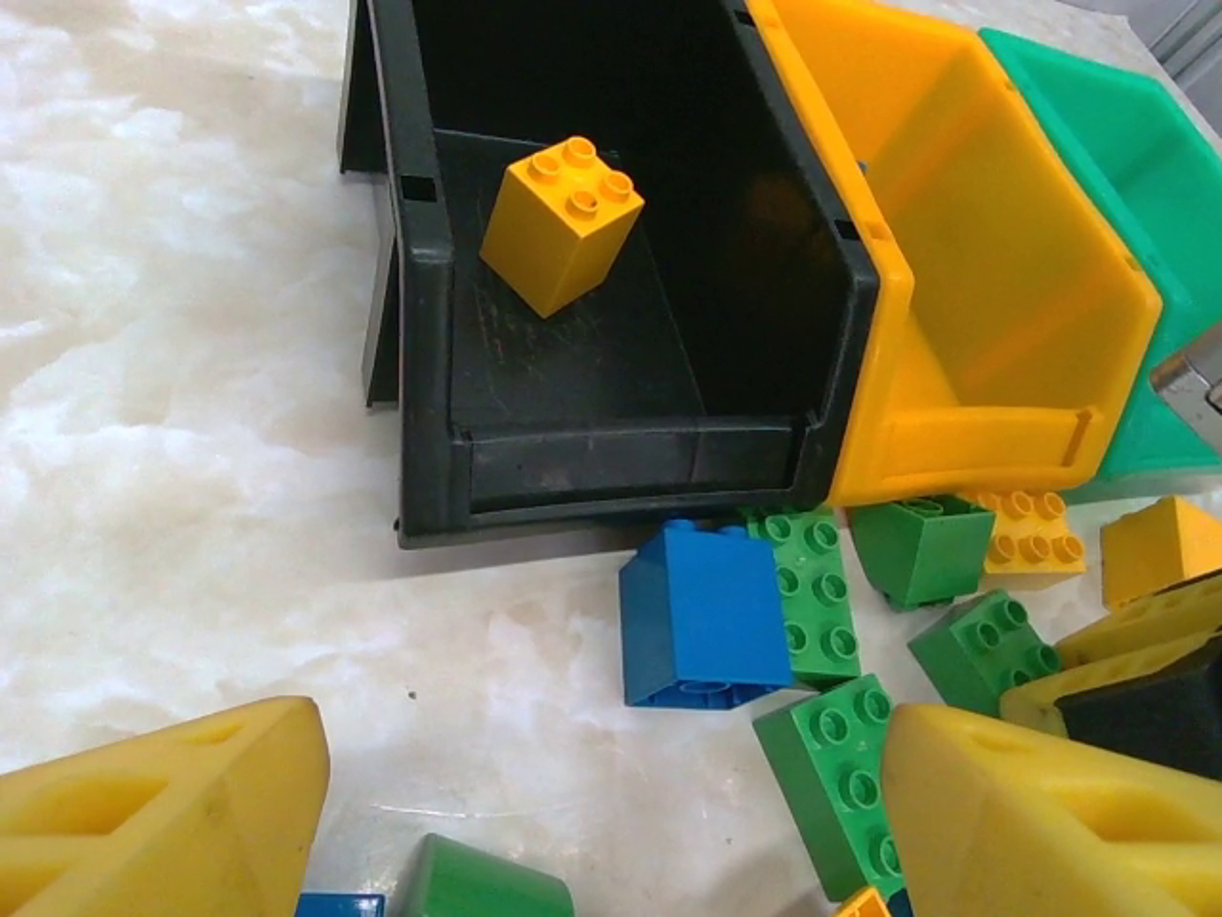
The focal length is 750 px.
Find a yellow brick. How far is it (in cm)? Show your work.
Location: (566, 211)
Edges: (503, 277), (612, 168)
Size in the image = sqrt((612 - 503)^2 + (277 - 168)^2) = 154 px
Real size ≈ 4.9 cm
Distance from the camera = focal length * real size / size in the image = 750 * 4.9 / 154 = 23.9 cm
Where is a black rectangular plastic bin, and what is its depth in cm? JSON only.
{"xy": [690, 390], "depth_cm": 25.5}
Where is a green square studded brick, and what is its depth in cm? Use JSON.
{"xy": [804, 539], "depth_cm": 22.0}
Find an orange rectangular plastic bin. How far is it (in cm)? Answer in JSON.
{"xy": [1003, 358], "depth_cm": 28.4}
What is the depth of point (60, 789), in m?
0.069
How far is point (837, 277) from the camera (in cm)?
19.4
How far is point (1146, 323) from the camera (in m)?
0.242
